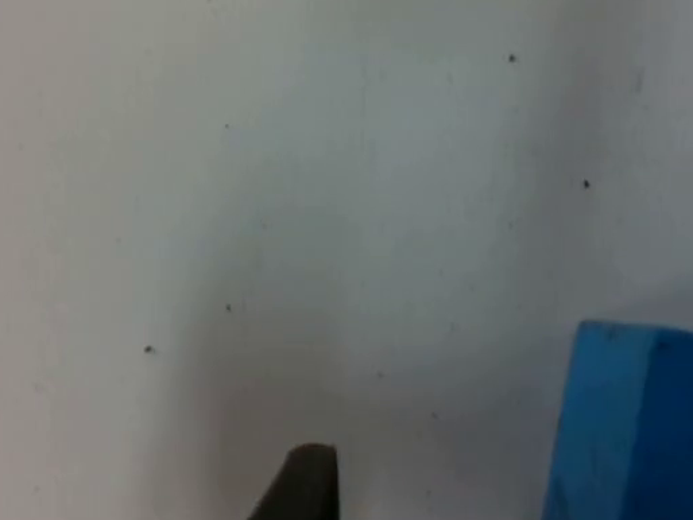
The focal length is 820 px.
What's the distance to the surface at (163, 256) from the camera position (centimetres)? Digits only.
14.1
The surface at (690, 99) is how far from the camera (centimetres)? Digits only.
13.3
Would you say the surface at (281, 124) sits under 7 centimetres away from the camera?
no
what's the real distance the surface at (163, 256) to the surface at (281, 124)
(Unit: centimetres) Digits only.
3.0
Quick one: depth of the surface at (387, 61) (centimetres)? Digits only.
13.9
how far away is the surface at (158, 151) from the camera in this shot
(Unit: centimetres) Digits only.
14.2
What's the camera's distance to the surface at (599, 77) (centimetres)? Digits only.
13.5
